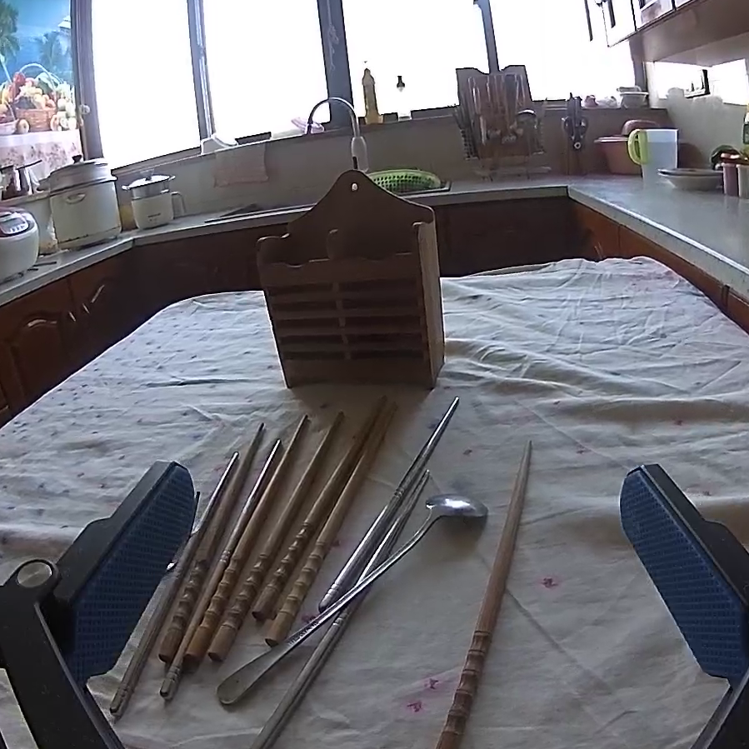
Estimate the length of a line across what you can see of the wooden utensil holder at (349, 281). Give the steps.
Real size ≈ 18.2 cm
Edge pixels: (344, 173), (355, 382)
Apparent size = √((355 - 344)² + (382 - 173)²) = 209 px
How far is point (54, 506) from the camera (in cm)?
28.3
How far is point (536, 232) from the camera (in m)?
1.360
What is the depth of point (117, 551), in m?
0.071
